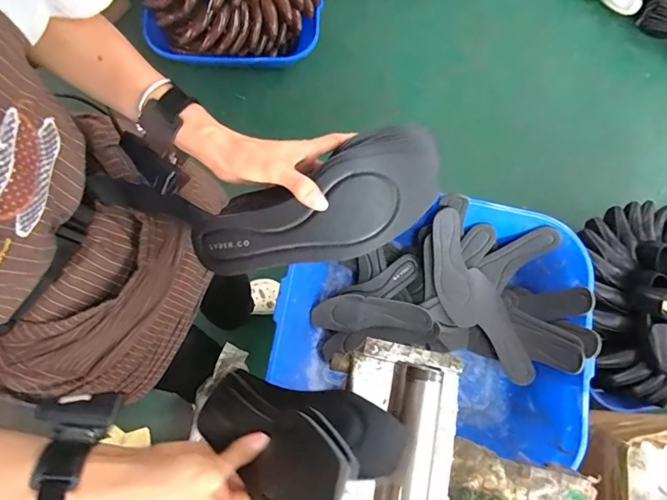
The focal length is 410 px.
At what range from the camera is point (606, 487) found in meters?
0.876

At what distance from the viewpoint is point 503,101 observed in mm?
1679

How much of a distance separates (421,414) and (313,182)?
24.1cm

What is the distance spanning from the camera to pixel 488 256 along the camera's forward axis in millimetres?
882

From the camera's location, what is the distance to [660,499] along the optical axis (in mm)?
896

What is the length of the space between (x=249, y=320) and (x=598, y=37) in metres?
1.697

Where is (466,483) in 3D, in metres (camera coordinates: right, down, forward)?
(0.201, 0.354, 0.614)

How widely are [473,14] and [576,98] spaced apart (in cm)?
52.5

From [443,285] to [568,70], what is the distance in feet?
4.237

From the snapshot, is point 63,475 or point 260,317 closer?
point 63,475

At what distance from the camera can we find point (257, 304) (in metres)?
1.274

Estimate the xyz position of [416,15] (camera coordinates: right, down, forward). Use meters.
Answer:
(0.333, -0.941, 1.631)

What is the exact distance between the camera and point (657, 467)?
2.968ft

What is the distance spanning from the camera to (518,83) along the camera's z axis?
1.644 metres

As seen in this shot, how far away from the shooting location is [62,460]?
34.1 cm

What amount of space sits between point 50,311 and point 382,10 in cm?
168.9

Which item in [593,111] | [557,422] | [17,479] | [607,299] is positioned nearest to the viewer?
[17,479]

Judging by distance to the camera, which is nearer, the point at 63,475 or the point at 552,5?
the point at 63,475

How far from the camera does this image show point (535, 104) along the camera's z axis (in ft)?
5.365

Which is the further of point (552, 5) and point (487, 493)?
point (552, 5)

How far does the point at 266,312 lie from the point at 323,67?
3.567ft

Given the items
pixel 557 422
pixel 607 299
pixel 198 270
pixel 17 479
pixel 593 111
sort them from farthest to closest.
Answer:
pixel 593 111, pixel 607 299, pixel 557 422, pixel 198 270, pixel 17 479

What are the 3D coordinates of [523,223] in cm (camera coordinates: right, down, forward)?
(39.0, -5.3, 83.5)
